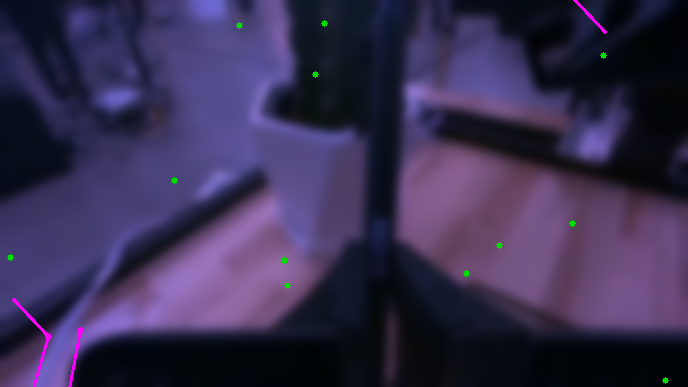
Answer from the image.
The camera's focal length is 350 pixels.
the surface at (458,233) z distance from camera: 13.7 in
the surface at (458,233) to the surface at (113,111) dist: 117.6 in
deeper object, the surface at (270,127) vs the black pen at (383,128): the surface at (270,127)
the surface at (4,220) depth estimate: 71.8 in
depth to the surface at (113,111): 101.7 in
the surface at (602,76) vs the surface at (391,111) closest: the surface at (391,111)
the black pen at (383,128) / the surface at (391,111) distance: 0.2 in
